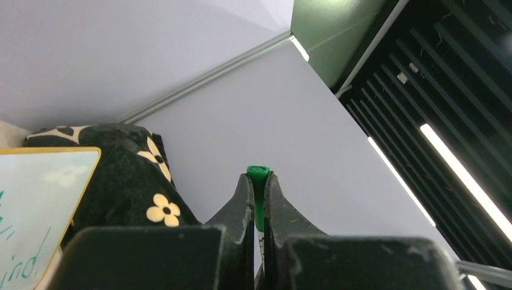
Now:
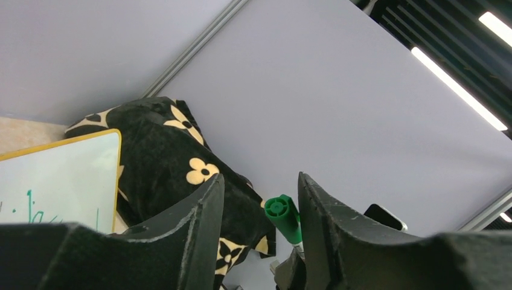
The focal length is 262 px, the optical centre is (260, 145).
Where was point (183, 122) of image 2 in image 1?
[156, 156]
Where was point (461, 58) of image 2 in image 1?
[404, 155]
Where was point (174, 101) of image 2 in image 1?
[151, 134]
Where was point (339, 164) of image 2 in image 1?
hidden
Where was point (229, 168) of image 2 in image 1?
[190, 212]
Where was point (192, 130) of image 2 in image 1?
[162, 166]
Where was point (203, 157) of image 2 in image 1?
[168, 196]
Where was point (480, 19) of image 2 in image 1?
[420, 128]
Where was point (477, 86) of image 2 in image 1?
[415, 181]
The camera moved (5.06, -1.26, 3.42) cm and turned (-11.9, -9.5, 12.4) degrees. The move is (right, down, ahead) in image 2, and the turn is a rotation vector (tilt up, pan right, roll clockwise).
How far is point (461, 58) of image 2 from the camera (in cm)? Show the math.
Same point in image 1: (404, 155)
Lens distortion: small
Without the rotation = (404, 155) rotated by (11.9, 9.5, -12.4) degrees = (464, 57)
Parallax in x = 464 − 461 = 3 px, too small to triangulate
Depth by eye ≈ 230.9 cm
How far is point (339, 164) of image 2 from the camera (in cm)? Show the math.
Same point in image 1: hidden, so can't triangulate
Depth by eye ≈ 84.4 cm
